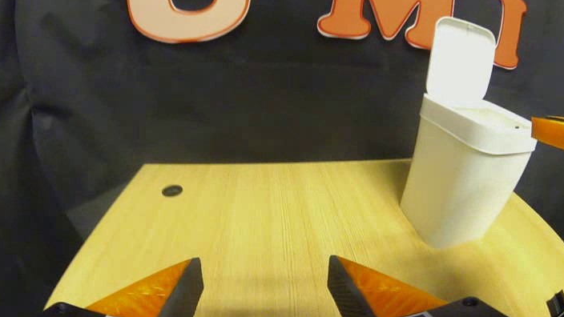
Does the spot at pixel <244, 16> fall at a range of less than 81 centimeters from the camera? Yes
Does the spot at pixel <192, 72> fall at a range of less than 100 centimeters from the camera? Yes
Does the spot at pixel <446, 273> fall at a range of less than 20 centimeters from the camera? No
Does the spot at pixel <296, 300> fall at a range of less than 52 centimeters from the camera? Yes
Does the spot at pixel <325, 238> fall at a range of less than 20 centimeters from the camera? No
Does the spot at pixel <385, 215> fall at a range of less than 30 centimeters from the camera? No
